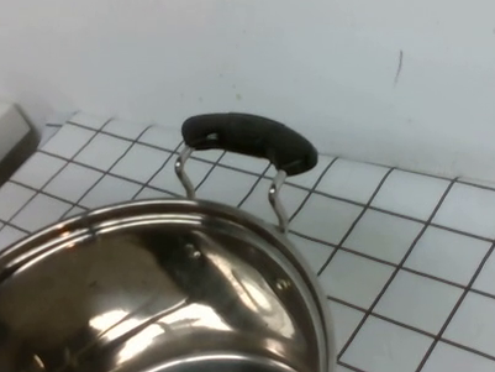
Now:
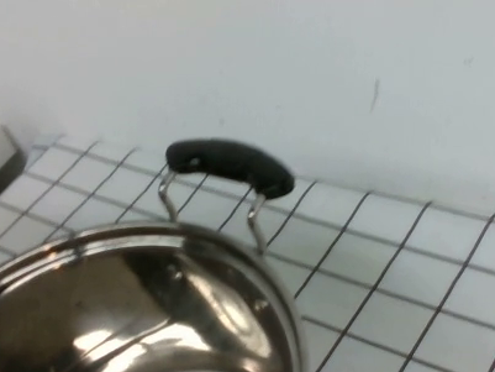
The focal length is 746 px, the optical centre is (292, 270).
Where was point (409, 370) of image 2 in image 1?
[437, 351]
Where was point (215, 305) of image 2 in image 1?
[235, 284]
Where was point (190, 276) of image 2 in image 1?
[209, 254]
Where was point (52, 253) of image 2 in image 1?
[65, 232]
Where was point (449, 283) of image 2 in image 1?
[479, 261]
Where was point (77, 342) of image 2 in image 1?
[92, 323]
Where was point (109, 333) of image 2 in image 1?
[125, 312]
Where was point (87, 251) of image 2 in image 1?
[101, 229]
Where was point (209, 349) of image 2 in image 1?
[229, 329]
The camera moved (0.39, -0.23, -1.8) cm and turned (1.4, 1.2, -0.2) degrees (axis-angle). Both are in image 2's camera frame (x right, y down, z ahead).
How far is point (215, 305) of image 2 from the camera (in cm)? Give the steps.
Same point in image 1: (235, 284)
Lens distortion: small
Corrected for the turn = (235, 284) rotated by (-1.4, -1.2, 0.2) degrees = (219, 302)
Parallax in x = 219 - 215 = 4 px, too small to triangulate
Estimated depth ≈ 40.1 cm
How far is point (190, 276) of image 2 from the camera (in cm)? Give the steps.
Same point in image 1: (209, 254)
Lens distortion: small
Corrected for the turn = (209, 254) rotated by (-1.4, -1.2, 0.2) degrees = (193, 272)
Parallax in y = 272 - 276 = -4 px, too small to triangulate
Estimated depth ≈ 39.2 cm
